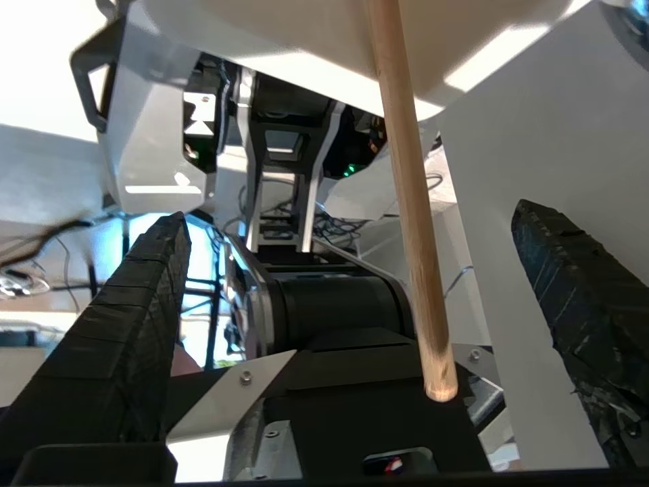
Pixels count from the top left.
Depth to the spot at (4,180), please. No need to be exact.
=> 45 inches
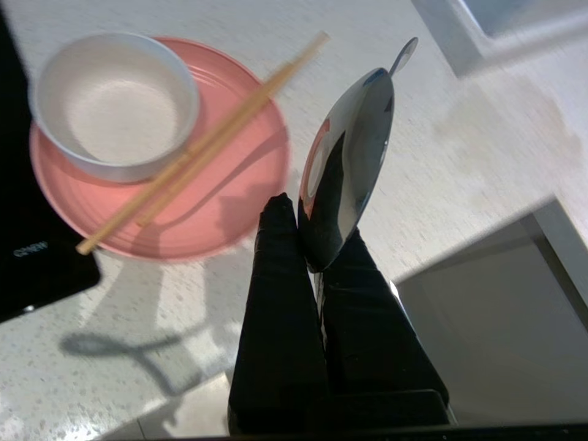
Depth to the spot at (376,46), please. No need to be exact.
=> 19 inches
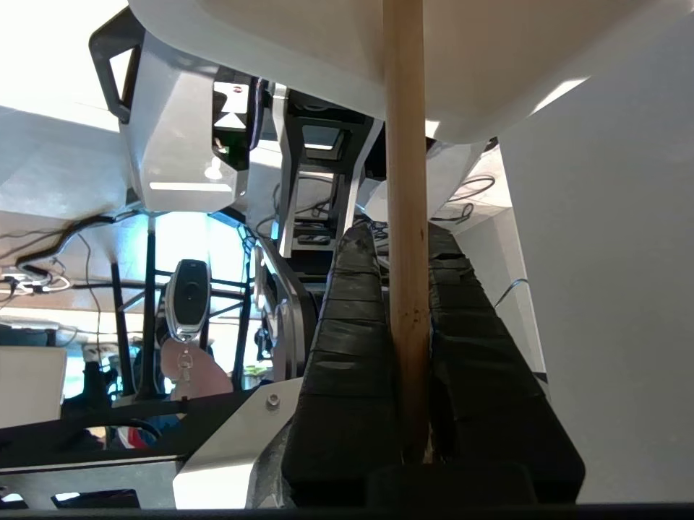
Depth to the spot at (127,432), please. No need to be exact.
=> 13 inches
